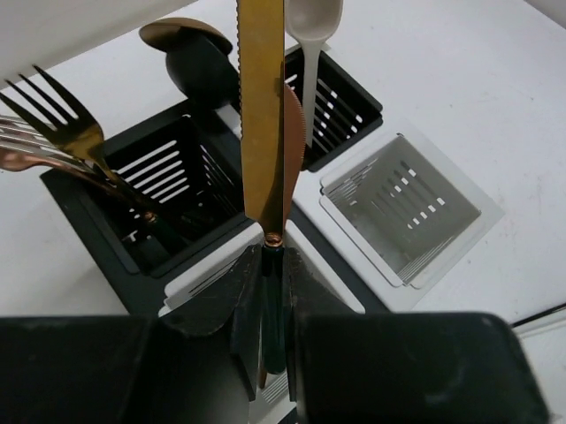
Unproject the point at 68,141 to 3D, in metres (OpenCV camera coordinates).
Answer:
(-0.106, -0.037, 0.168)

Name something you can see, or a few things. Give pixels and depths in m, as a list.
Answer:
- gold serrated knife (262,115): 0.125 m

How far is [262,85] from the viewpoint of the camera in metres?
0.12

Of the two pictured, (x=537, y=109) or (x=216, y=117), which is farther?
(x=537, y=109)

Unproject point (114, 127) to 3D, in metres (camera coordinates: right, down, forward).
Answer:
(-0.178, -0.093, 0.357)

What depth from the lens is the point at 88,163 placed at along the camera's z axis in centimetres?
18.7

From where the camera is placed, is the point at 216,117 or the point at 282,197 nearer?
the point at 282,197

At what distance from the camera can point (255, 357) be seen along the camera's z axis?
93 mm

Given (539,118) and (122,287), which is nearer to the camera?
(122,287)

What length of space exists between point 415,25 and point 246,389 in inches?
21.50

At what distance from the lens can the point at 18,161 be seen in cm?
16.9

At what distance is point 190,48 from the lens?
7.06 inches

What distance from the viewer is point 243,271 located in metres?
0.11

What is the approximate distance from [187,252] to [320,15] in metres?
0.19

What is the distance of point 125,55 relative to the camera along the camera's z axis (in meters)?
0.40

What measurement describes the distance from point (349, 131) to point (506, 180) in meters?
0.24

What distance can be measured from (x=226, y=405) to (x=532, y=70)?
23.48 inches

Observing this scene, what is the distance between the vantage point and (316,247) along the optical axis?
0.644 feet
